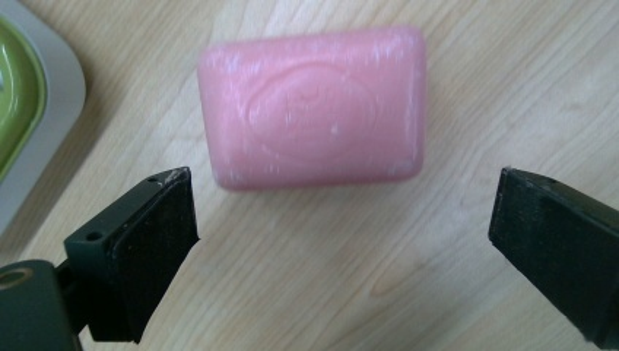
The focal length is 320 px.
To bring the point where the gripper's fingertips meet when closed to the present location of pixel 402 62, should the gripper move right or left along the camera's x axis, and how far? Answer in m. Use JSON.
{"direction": "right", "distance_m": 0.019}

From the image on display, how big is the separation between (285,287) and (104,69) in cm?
12.5

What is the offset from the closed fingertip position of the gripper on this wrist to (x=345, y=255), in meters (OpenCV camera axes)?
(0.006, 0.034, 0.033)

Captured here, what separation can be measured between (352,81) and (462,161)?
0.062m

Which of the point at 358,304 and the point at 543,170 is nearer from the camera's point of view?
the point at 543,170

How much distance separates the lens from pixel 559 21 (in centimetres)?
11.5

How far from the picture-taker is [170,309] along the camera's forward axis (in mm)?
160

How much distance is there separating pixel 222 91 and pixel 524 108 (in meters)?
0.115

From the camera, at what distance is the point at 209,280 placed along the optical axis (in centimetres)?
15.4

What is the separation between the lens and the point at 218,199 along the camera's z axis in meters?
0.143

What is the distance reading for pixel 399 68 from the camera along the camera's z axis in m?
0.098

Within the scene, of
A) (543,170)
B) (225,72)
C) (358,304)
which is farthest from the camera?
(358,304)

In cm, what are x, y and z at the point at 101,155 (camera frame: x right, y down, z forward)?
(-9.5, -0.9, 14.3)

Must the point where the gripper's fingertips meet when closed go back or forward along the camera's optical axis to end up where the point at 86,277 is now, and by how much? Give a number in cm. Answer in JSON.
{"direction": "back", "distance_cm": 5.2}

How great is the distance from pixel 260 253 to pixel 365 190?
0.186ft

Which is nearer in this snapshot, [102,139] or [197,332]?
[102,139]

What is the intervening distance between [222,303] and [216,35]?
123 millimetres

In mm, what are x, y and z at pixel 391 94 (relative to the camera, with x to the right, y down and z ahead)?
(26, -26, 101)

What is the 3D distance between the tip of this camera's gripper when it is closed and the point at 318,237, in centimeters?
4.1

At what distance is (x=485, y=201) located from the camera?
0.436 ft

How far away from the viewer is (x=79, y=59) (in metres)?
0.133

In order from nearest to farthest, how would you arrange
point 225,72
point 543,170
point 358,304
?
point 225,72, point 543,170, point 358,304

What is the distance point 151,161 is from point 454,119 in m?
0.131

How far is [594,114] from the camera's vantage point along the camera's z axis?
0.121 meters

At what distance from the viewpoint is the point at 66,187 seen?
0.488 feet

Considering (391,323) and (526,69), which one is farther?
(391,323)

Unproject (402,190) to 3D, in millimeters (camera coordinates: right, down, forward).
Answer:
(39, 6, 135)
